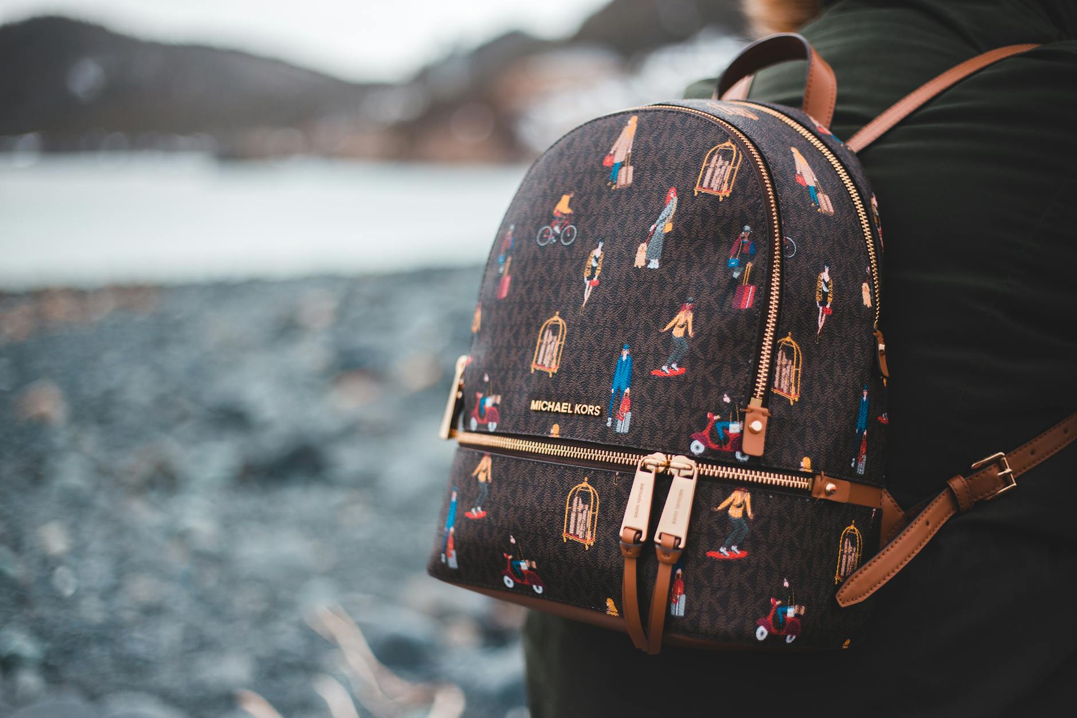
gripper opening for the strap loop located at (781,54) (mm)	63
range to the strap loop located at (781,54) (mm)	591
